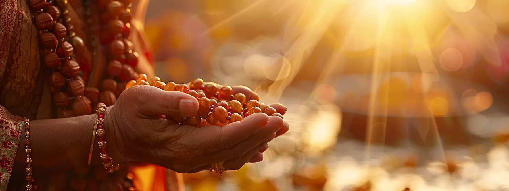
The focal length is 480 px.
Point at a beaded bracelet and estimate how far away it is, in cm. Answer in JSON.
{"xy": [102, 141], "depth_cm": 42.8}
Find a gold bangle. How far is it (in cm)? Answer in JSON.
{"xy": [93, 143], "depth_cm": 43.0}
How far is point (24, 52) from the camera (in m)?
0.42
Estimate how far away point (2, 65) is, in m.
0.41
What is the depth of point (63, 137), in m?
0.43
